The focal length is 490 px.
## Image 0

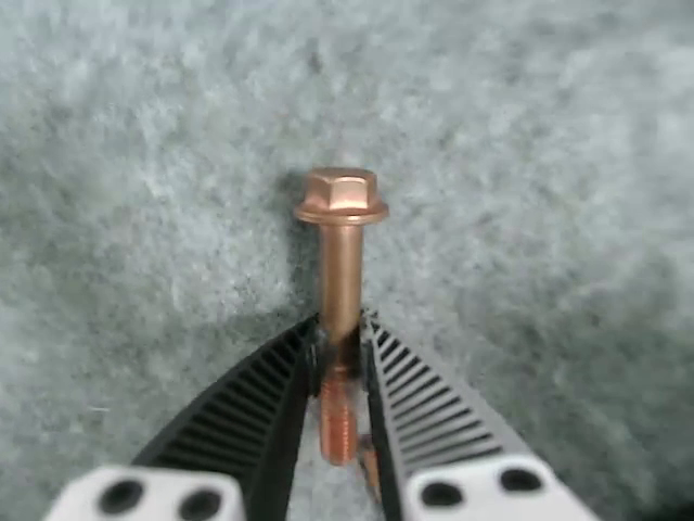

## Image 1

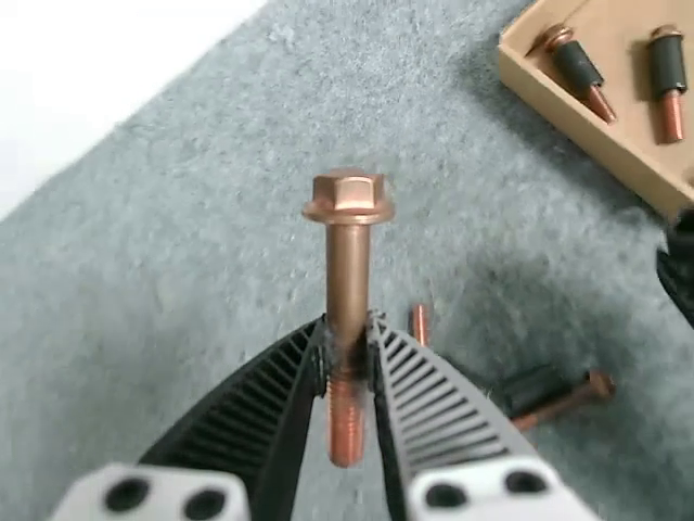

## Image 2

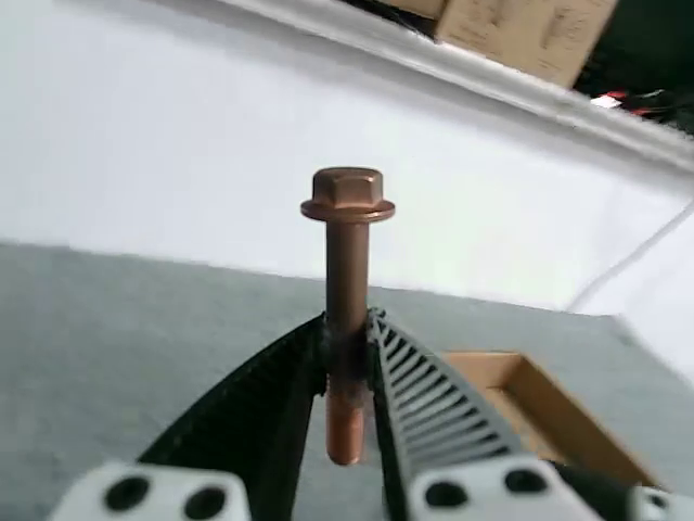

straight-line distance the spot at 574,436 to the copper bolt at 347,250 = 15 inches
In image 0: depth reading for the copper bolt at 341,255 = 4 inches
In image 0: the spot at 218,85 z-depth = 5 inches
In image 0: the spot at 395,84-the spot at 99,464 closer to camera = the spot at 395,84
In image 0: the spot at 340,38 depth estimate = 4 inches
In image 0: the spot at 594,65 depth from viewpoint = 4 inches
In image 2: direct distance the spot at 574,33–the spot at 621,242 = 13 inches
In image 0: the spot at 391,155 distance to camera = 4 inches
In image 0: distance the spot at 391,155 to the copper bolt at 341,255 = 1 inch
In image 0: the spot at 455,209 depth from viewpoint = 5 inches
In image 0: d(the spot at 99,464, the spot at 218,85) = 5 inches
